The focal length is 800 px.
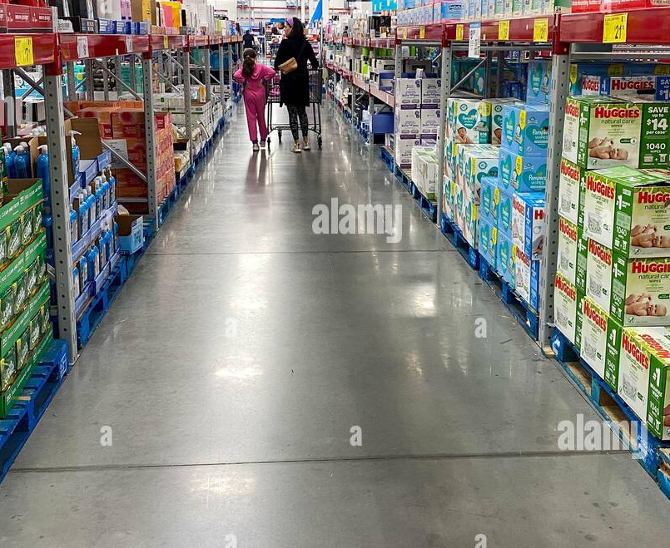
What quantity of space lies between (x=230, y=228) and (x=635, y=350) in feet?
16.5

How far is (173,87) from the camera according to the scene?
12.3 metres

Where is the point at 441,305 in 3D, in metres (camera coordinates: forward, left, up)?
(5.43, -0.72, -0.21)

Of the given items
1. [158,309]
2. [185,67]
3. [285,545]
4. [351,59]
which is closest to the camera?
[285,545]

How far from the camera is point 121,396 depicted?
406 centimetres

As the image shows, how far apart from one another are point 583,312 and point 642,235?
757 millimetres

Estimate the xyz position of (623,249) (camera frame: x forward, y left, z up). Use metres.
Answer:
(3.37, -1.23, 0.11)

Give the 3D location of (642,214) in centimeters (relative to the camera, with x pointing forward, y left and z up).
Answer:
(326, -127, 25)

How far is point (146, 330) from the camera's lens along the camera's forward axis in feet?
16.5

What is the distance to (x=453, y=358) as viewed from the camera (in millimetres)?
4512

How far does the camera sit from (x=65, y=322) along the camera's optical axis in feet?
14.3

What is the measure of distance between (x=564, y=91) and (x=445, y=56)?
2.97 metres

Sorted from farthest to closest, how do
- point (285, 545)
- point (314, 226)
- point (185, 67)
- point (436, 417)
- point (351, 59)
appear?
1. point (351, 59)
2. point (185, 67)
3. point (314, 226)
4. point (436, 417)
5. point (285, 545)

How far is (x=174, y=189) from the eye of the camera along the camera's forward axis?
8.84 metres

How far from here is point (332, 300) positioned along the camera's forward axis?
219 inches

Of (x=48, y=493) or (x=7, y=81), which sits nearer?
(x=48, y=493)

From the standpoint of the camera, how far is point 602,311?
369 centimetres

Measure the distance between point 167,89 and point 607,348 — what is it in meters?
11.0

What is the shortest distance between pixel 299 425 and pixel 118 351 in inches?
57.3

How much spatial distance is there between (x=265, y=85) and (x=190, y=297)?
7898 millimetres

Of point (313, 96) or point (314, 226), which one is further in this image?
point (313, 96)

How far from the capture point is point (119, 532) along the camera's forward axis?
9.50 feet

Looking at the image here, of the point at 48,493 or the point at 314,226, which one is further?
the point at 314,226
